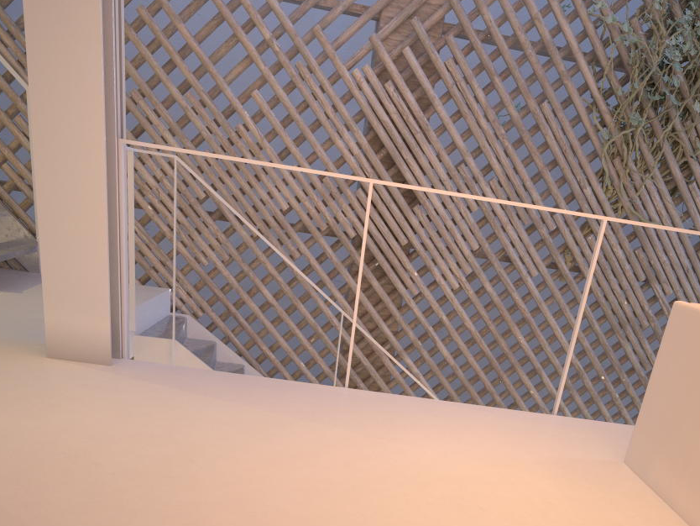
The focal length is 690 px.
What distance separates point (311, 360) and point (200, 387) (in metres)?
1.62

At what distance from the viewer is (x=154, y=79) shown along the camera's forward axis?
308 cm

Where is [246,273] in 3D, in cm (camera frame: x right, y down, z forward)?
(-43, 5, 312)

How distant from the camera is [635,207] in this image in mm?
3281

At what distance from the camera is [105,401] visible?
1439 millimetres

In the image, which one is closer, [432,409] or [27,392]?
[27,392]

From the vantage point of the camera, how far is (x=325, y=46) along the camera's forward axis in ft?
10.1

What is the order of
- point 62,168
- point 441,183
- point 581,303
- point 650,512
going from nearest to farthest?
point 650,512, point 62,168, point 581,303, point 441,183

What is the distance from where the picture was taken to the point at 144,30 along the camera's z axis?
182 inches

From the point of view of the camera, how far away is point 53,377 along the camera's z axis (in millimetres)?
1559

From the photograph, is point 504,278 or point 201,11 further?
point 201,11

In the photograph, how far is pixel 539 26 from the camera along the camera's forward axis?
3.17 meters

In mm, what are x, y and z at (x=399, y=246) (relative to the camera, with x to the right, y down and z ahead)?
(217, -60, 3240)

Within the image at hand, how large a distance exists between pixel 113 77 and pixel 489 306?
2.00 m

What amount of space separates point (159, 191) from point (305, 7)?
2.81 feet

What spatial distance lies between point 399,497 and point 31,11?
122cm

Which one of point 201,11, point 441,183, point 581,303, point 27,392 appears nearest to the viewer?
point 27,392

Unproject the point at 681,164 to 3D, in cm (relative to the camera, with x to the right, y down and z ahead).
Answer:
(145, -40, 336)

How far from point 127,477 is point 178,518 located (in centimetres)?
16

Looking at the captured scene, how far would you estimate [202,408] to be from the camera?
1472mm

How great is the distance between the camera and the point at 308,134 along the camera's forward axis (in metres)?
3.10

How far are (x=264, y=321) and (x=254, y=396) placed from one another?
1520 millimetres
